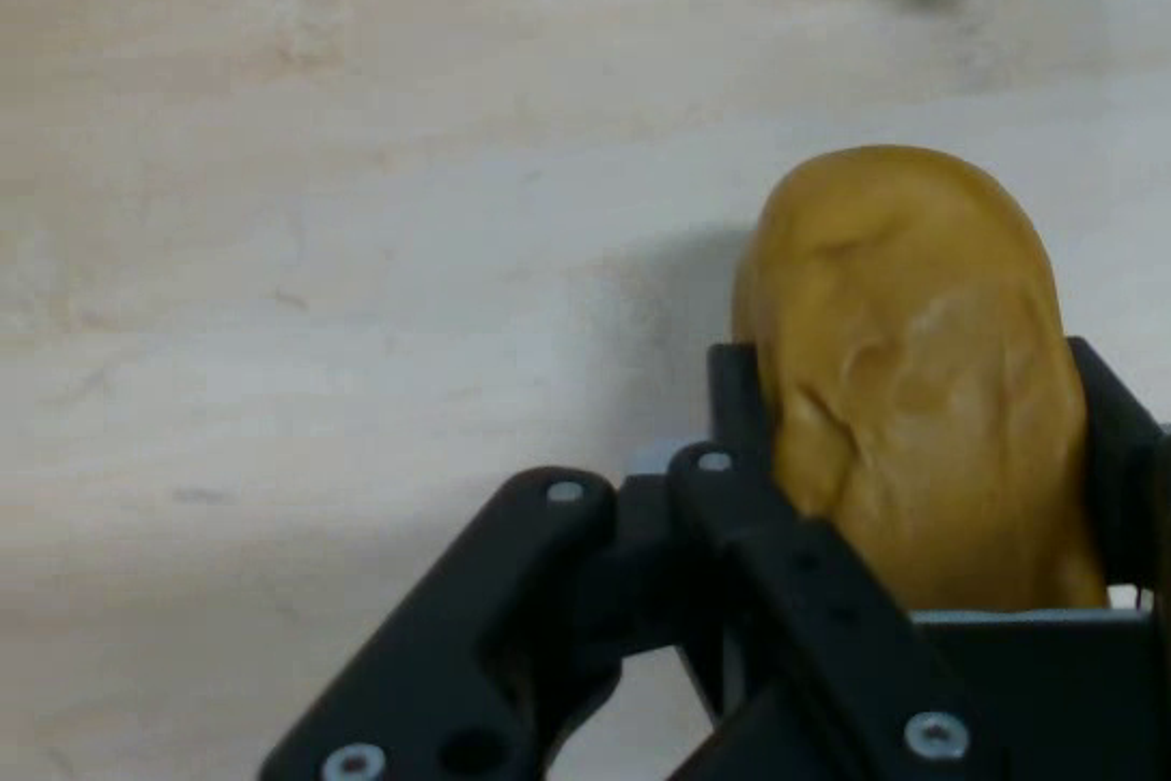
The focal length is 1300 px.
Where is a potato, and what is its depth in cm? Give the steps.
Position in the image: (924, 373)
Edge pixels: (772, 428), (1071, 352)
Size in pixels = √((1071 - 772)² + (428 - 352)²) = 309 px
True size ≈ 4.0 cm
Depth = focal length × true size / size in pixels = 1300 × 4.0 / 309 = 16.8 cm
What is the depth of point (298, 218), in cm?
23.9
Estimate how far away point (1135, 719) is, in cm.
10.5
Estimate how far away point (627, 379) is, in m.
0.233
